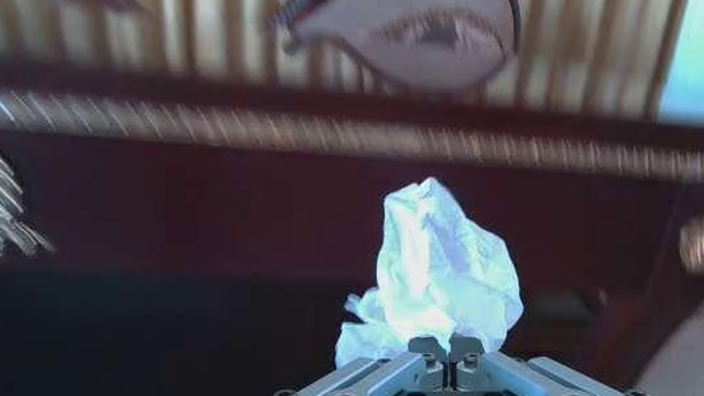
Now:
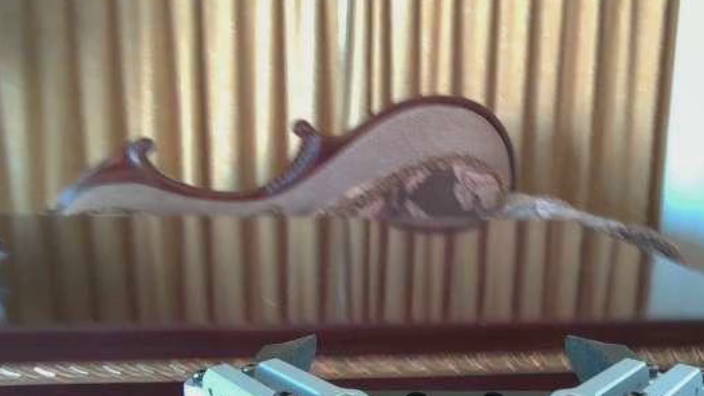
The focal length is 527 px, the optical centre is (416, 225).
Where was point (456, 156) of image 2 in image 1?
[459, 11]
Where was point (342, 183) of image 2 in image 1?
[337, 28]
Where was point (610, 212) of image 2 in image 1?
hidden
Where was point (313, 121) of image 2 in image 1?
out of view
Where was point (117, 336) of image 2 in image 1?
[83, 77]
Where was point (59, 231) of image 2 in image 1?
[20, 8]
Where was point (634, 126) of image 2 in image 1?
[650, 5]
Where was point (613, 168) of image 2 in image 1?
[620, 49]
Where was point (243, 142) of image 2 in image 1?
out of view
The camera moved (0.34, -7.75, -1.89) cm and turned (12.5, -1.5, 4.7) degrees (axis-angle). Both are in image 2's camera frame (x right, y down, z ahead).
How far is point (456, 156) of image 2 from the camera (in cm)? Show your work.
Match in image 1: (459, 11)
Lens distortion: small
Corrected for the turn = (459, 11) rotated by (-12.5, 1.5, -4.7) degrees = (458, 132)
Shift in y = 132 - 156 = -24 px
Pixels from centre = 132 - 225 = -93 px
Depth = (focal length * move down - pixels from centre * move ahead) / shift = (527 * (-7.75) - (-93) * (-1.89)) / (-24) = (-4084.25 - 175.77) / (-24) = -4260.02 / (-24) = 177.5 cm
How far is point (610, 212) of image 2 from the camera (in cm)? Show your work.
Match in image 1: hidden, so can't triangulate
Estimated depth ~ 264.9 cm
